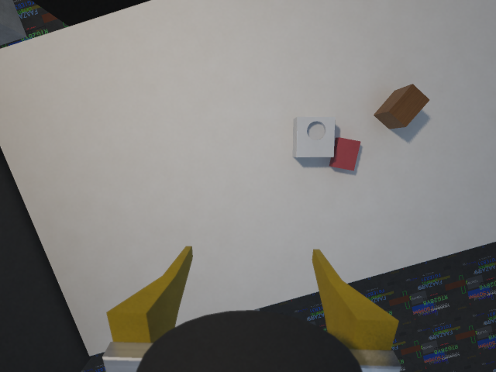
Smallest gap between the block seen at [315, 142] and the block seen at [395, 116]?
3 in
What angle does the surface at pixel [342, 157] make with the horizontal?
0 degrees
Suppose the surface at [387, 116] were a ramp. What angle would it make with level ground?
89 degrees
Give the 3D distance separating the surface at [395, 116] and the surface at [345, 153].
3 in
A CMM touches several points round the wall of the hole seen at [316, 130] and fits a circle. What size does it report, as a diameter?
1 in
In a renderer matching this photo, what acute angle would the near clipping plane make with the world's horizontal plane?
8 degrees
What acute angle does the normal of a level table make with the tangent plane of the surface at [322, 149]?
90 degrees
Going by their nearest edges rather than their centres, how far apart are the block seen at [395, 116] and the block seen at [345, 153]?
2 in
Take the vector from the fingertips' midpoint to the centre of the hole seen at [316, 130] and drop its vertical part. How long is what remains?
5 in
